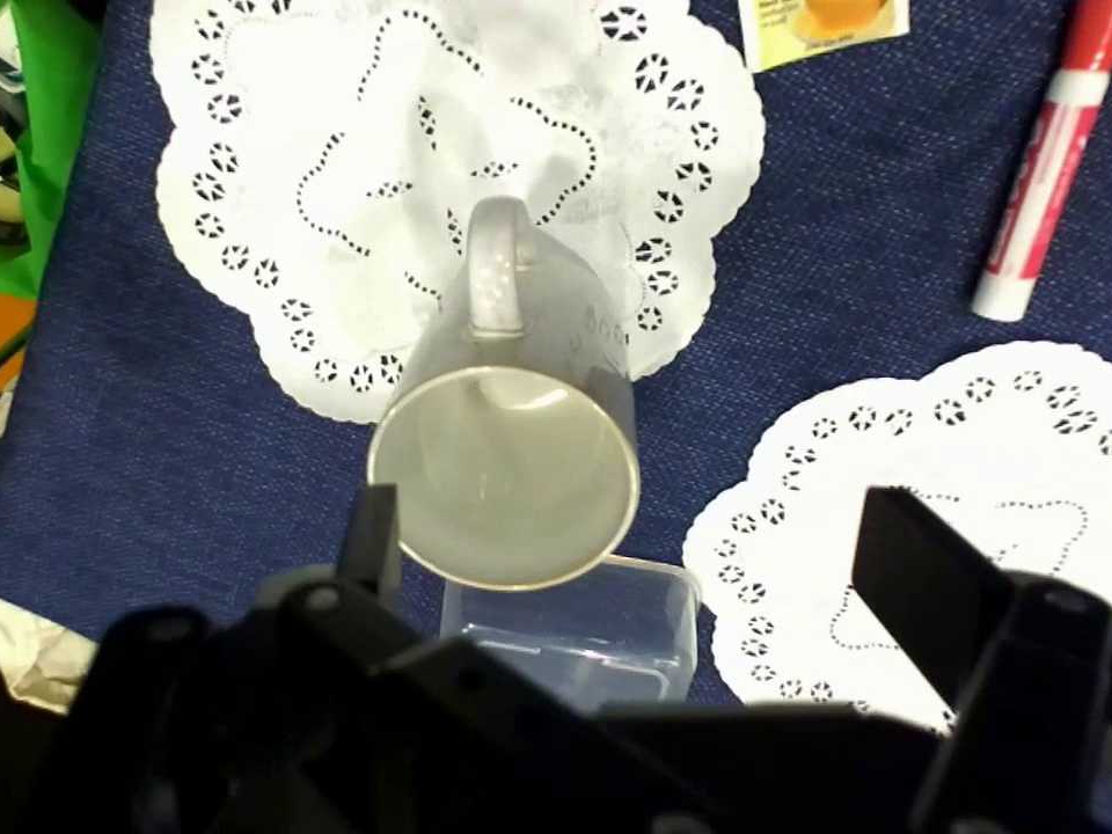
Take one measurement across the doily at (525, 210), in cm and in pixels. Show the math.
Physical span ~ 24.0 cm
Endpoints: (160, 210), (736, 210)
Span in pixels = 736 - 160 = 576 px
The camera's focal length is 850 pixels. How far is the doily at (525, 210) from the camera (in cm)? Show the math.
Distance from the camera = focal length * physical span / span in pixels = 850 * 24.0 / 576 = 35.4 cm
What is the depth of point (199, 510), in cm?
45.2
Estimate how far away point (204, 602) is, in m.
0.485
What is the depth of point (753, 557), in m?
0.423
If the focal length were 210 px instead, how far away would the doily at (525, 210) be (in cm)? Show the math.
Distance from the camera = focal length * physical span / span in pixels = 210 * 24.0 / 576 = 8.8 cm
